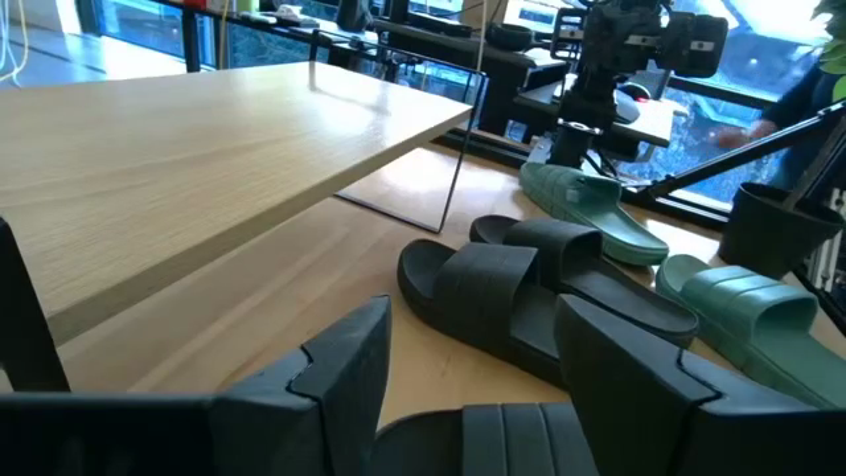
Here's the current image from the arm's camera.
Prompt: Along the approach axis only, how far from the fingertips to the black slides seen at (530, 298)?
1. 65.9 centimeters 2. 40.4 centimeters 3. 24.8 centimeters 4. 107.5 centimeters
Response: 3.

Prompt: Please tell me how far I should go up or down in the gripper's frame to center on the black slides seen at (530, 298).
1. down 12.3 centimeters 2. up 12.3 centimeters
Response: 1.

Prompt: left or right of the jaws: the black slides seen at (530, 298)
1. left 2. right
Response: 2.

